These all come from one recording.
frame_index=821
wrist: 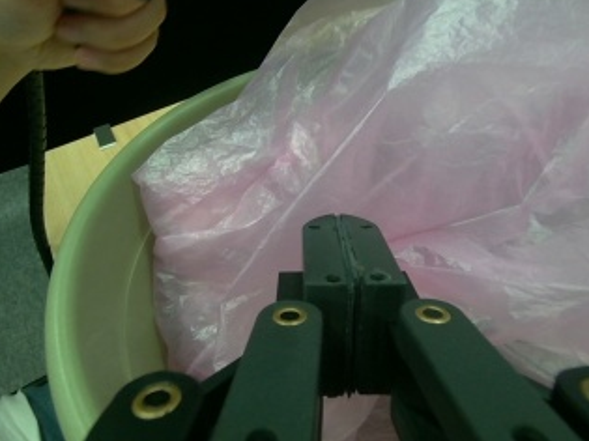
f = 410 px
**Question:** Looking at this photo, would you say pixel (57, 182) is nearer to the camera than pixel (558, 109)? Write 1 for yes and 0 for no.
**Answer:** 0

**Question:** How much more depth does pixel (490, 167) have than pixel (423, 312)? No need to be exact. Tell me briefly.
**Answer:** It's 7 centimeters farther away.

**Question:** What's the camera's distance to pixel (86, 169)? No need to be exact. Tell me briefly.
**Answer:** It's about 48 centimeters away.

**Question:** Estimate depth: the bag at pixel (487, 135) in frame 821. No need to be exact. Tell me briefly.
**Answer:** 14 centimeters from the camera.

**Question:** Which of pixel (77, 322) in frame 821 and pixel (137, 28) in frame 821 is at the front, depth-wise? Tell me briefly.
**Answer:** Pixel (77, 322) in frame 821, by the look of it.

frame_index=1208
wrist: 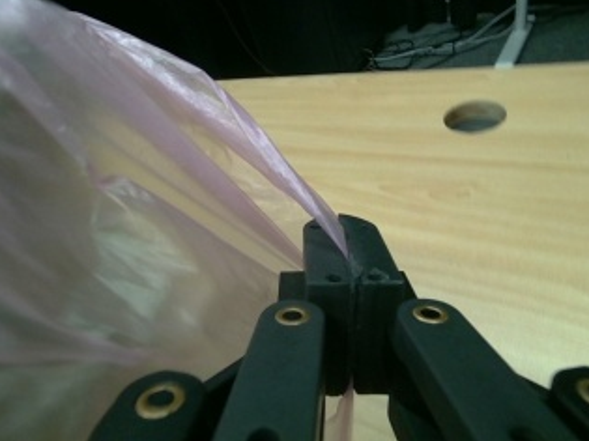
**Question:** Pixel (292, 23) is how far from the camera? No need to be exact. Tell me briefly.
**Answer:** 154 centimeters.

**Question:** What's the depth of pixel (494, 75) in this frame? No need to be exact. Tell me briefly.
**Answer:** Somewhere near 38 centimeters.

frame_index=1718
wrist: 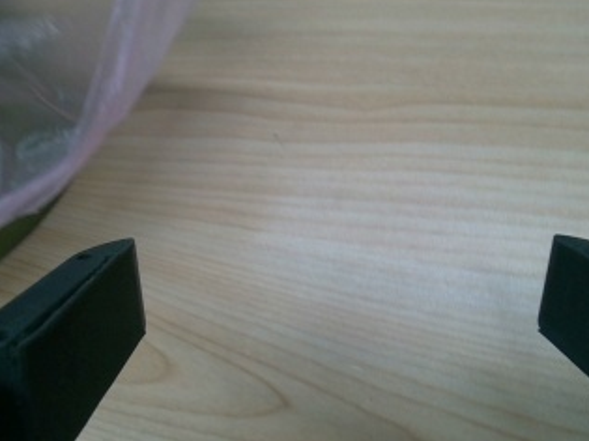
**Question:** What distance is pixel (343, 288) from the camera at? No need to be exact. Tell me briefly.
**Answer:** Estimated at 13 centimeters.

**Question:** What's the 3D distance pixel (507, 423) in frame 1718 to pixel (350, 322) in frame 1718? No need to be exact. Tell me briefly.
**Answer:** Straight line: 5 centimeters.

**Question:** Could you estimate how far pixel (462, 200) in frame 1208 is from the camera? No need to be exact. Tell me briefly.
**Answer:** The depth is 28 centimeters.

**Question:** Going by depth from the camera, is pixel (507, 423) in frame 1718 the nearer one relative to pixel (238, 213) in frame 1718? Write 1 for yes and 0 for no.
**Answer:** 1

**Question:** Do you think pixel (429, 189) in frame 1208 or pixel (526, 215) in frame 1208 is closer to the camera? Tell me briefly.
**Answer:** Pixel (526, 215) in frame 1208, by the look of it.

